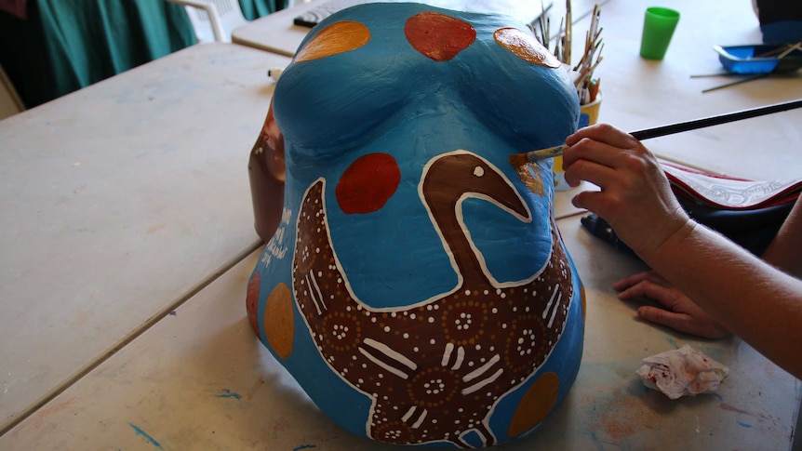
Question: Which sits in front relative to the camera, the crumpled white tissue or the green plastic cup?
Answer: the crumpled white tissue

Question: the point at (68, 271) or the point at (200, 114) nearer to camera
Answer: the point at (68, 271)

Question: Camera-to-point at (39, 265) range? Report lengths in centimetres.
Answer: about 89.5cm

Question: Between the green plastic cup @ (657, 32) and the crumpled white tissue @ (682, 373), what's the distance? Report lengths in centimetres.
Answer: about 78.7cm

